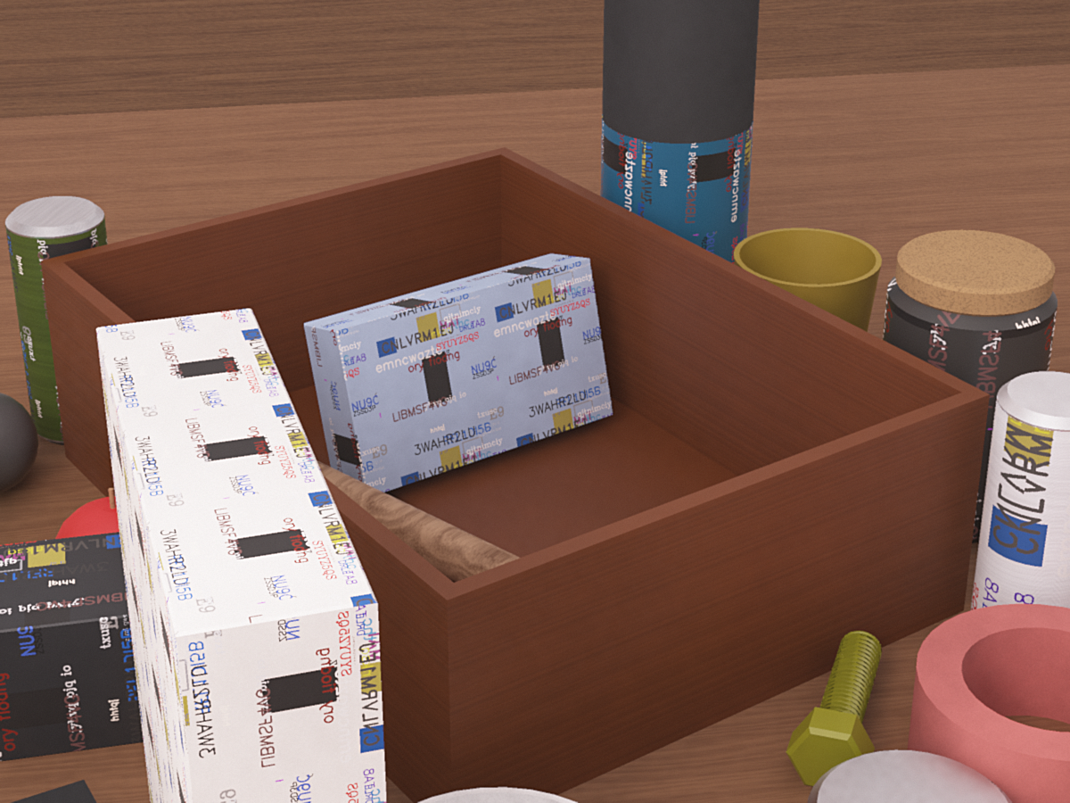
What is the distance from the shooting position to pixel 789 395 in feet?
3.374

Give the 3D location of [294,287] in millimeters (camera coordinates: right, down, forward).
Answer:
(-139, -66, 1147)

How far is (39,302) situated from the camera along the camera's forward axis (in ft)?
3.535

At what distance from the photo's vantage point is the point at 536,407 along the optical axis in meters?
1.098

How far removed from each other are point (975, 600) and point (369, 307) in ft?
1.168

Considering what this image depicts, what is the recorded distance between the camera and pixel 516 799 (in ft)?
2.562

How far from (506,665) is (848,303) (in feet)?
1.138

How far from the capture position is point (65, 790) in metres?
0.813

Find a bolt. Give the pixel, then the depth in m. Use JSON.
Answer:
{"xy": [838, 712], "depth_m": 0.849}

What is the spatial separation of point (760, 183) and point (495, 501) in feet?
1.673

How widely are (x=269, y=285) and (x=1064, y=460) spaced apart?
476 millimetres

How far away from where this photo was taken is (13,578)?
0.875m

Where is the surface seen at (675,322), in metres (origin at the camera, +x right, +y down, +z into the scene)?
(0.078, -0.044, 1.095)

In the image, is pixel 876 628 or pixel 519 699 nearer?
pixel 519 699

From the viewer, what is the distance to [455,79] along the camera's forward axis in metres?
3.927

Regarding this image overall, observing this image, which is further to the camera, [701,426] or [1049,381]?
[701,426]

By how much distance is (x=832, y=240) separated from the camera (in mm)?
1105

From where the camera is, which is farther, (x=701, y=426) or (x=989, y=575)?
(x=701, y=426)
